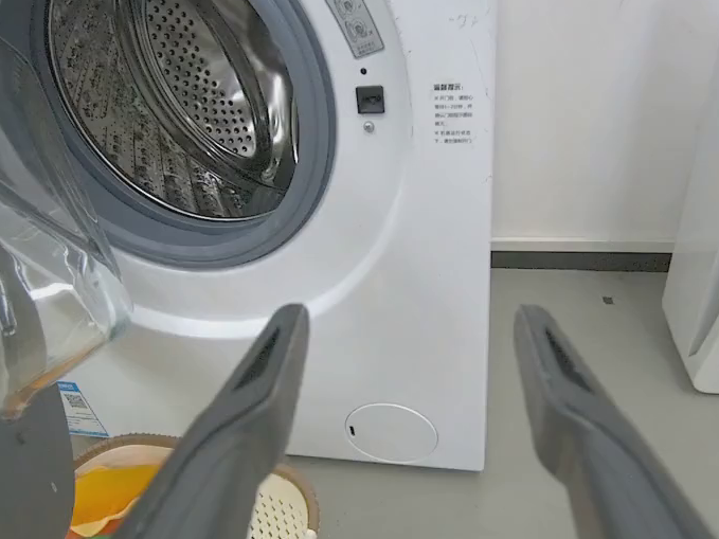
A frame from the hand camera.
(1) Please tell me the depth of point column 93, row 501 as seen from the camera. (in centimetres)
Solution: I'd estimate 52.3 cm.
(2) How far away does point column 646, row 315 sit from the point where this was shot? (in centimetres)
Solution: Approximately 87.1 cm.
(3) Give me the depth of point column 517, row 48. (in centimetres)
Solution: Looks like 80.9 cm.
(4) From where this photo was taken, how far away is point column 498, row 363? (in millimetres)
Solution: 821 mm from the camera.
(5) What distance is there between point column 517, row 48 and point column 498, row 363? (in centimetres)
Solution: Looks like 49.8 cm.
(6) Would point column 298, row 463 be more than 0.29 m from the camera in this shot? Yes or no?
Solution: Yes
